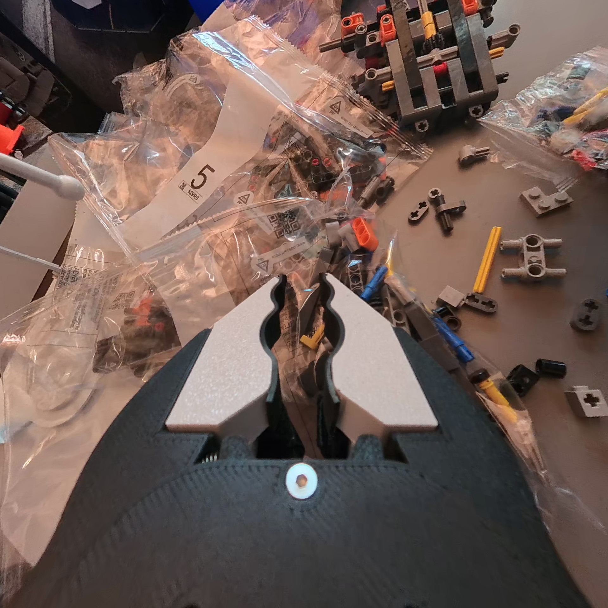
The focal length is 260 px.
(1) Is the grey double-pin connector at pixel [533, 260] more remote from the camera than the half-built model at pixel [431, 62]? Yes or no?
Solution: No.
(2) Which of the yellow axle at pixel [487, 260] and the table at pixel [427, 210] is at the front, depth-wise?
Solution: The yellow axle.
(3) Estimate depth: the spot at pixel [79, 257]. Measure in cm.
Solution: 20.1 centimeters.
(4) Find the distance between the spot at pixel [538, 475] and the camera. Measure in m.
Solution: 0.106 meters.
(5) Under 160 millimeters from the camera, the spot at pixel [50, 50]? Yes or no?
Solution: No.
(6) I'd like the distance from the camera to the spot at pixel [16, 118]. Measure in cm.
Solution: 241.1 centimeters.
